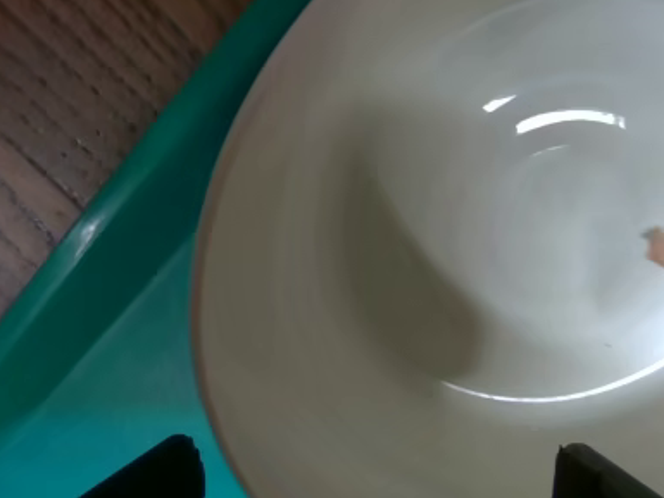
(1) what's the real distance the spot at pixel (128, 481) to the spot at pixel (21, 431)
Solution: 79 mm.
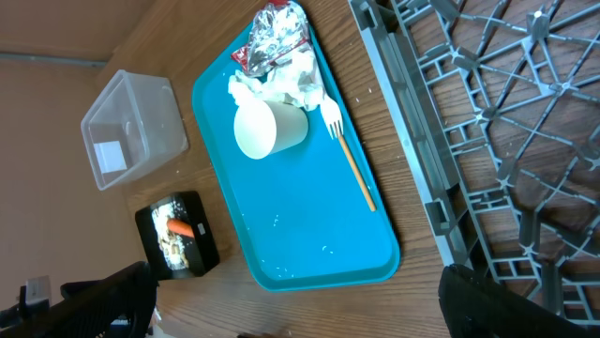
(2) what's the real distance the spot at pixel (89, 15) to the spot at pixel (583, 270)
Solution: 923 mm.
